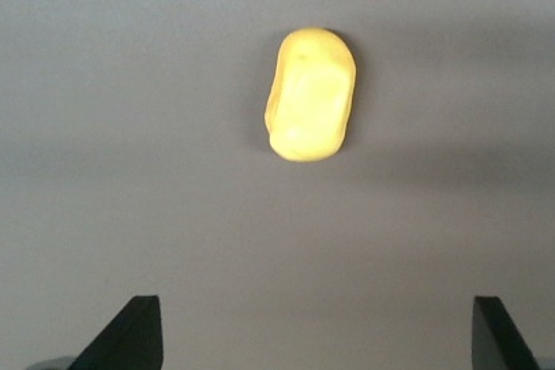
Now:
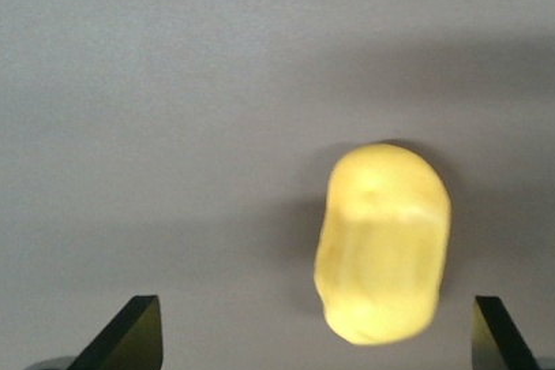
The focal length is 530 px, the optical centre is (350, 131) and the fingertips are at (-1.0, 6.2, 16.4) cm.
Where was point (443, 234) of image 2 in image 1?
[349, 86]
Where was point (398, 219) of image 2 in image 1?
[319, 73]
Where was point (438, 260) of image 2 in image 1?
[345, 103]
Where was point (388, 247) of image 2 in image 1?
[311, 92]
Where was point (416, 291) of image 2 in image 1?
[330, 124]
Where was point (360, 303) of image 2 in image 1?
[292, 130]
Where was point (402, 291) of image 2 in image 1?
[319, 122]
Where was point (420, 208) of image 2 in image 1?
[334, 68]
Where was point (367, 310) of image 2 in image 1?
[297, 135]
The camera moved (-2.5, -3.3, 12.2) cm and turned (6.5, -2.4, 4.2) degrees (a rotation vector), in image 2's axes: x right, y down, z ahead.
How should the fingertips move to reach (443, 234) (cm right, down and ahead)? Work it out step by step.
Same point in image 1: (349, 86)
Lens distortion: small
Without the rotation = (349, 86) rotated by (-6.5, 2.4, -4.2) degrees = (370, 146)
Parallax in y = 146 - 234 = -88 px
Pixels from centre = 146 - 131 = 15 px
Depth = (focal length * move down - pixels from centre * move ahead) / parallax = (530 * (-3.3) - 15 * 12.2) / (-88) = (-1749 - 183) / (-88) = -1932 / (-88) = 22.0 cm
Right of the camera = (x - centre x) * depth / focal length = (443 - 350) * 22.0 / 530 = 3.9 cm
Down from the camera = (y - centre y) * depth / focal length = (234 - 131) * 22.0 / 530 = 4.3 cm
From the fingertips = (right, down, depth) - fingertips = (3.9, 4.3, 22.0) - (-1.0, 6.2, 16.4) = (4.9, -1.9, 5.6) cm
Between the fingers? no
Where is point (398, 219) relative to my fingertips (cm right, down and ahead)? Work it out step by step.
Same point in image 1: (319, 73)
Lens distortion: small
Without the rotation = (319, 73) rotated by (-6.5, 2.4, -4.2) degrees = (339, 135)
Parallax in y = 135 - 219 = -84 px
Pixels from centre = 135 - 131 = 4 px
Depth = (focal length * move down - pixels from centre * move ahead) / parallax = (530 * (-3.3) - 4 * 12.2) / (-84) = (-1749 - 48.8) / (-84) = -1797.8 / (-84) = 21.4 cm
Right of the camera = (x - centre x) * depth / focal length = (398 - 350) * 21.4 / 530 = 1.9 cm
Down from the camera = (y - centre y) * depth / focal length = (219 - 131) * 21.4 / 530 = 3.6 cm
From the fingertips = (right, down, depth) - fingertips = (1.9, 3.6, 21.4) - (-1.0, 6.2, 16.4) = (2.9, -2.6, 5.0) cm
Between the fingers? no
